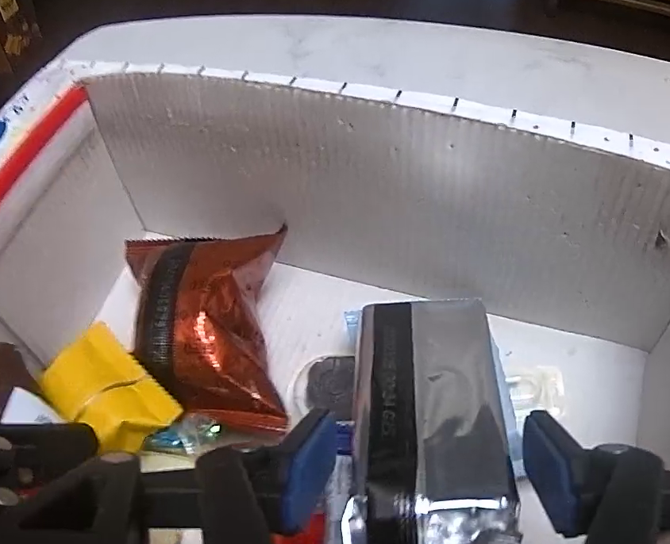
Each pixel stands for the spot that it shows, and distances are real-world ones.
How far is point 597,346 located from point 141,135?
0.235 m

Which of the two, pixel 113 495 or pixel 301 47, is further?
pixel 301 47

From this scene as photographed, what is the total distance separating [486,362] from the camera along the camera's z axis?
0.192 m

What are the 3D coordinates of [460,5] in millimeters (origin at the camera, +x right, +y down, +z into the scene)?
(391, -898, 1807)

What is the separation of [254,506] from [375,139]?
165 mm

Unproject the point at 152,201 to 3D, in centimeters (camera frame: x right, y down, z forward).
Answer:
(-9.8, -3.7, 30.2)

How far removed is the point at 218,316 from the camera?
0.768 ft

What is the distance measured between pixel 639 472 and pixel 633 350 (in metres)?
0.190

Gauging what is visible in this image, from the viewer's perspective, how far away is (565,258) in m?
0.225

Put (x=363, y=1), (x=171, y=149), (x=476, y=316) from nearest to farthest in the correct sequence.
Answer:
1. (x=476, y=316)
2. (x=171, y=149)
3. (x=363, y=1)

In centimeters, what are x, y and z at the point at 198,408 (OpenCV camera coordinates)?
(-5.3, 5.2, 21.9)

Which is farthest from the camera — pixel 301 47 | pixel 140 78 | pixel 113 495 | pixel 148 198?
pixel 301 47

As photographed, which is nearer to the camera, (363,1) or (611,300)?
(611,300)

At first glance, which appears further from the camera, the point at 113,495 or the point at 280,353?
the point at 280,353

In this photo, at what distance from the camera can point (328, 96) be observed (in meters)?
0.213

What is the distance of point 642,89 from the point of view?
14.32 inches

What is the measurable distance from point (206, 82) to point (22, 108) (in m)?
0.300

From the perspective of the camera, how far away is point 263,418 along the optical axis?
224 mm

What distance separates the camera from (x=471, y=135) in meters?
0.200

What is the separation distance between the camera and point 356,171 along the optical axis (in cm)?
23.4

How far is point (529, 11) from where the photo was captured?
1744 millimetres

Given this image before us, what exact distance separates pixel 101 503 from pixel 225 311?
159 mm

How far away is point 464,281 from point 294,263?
0.286ft
